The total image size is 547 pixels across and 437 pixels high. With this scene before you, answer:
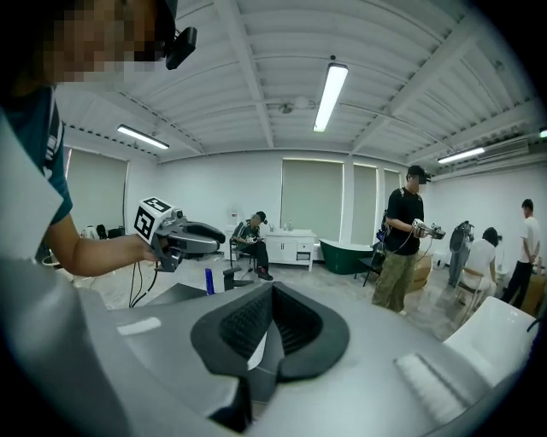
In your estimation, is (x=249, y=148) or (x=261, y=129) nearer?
(x=261, y=129)

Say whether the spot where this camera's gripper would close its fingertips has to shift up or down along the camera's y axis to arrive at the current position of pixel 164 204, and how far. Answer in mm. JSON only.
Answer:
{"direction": "up", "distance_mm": 83}

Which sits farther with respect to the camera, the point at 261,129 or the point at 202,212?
the point at 202,212

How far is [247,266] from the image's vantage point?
111.02 inches

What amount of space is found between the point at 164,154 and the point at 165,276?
381.1 cm

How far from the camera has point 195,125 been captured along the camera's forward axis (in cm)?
213.5

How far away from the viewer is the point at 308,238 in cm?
268.6

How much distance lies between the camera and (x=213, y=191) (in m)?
3.402

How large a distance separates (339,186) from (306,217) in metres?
1.222

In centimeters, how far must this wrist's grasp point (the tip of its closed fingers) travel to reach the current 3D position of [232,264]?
298.4

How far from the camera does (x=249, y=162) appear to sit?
3.273 meters

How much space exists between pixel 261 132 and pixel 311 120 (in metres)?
1.119

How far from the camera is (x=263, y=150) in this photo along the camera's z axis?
3.215 metres

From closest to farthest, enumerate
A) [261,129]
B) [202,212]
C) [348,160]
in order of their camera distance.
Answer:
[261,129] → [348,160] → [202,212]

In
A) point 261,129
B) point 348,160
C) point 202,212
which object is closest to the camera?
point 261,129

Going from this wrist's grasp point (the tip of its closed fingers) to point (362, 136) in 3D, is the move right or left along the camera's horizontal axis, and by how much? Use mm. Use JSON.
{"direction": "right", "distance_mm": 1891}

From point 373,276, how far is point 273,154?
381.6 cm

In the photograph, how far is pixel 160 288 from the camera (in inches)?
61.01

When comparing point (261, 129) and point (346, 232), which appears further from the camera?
point (346, 232)

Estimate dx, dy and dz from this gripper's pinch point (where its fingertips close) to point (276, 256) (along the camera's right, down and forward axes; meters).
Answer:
(0.091, 0.809, 2.663)

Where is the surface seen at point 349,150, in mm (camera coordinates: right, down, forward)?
(1884, -1650, 2702)

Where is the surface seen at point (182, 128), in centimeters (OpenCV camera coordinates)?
(-197.9, -196.0, 215.6)

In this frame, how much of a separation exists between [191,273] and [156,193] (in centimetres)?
347.3

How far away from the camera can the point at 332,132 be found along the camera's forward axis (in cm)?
236.3

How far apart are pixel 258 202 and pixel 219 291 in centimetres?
222.8

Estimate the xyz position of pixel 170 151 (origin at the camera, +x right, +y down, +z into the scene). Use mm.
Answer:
(-3186, -2064, 3146)

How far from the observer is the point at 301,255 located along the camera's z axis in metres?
2.724
